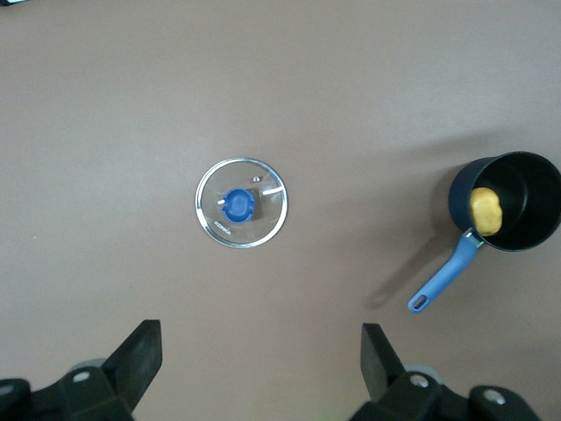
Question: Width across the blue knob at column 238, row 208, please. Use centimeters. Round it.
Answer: 5 cm

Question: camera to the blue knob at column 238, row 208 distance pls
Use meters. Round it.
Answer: 0.60 m

